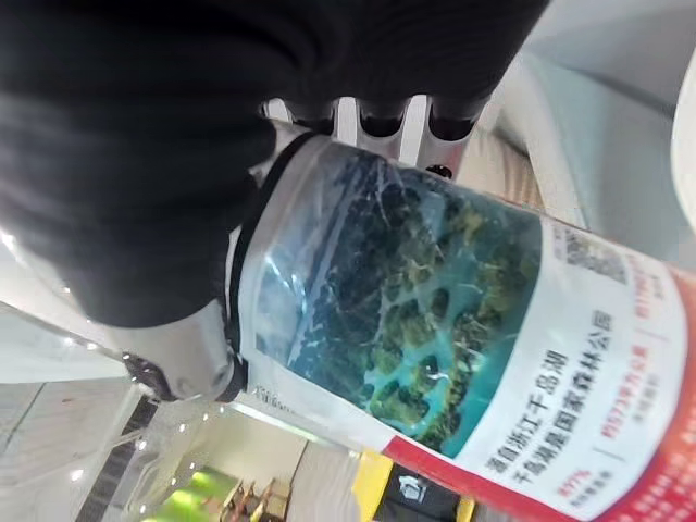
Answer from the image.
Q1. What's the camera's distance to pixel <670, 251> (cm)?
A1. 41.0 cm.

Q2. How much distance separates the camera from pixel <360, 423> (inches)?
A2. 3.1 in.

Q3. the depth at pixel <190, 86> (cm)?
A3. 4.2 cm.

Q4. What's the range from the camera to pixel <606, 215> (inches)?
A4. 17.0 in.

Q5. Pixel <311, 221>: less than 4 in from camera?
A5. Yes.

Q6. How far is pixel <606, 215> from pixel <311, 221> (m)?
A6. 0.509 m.

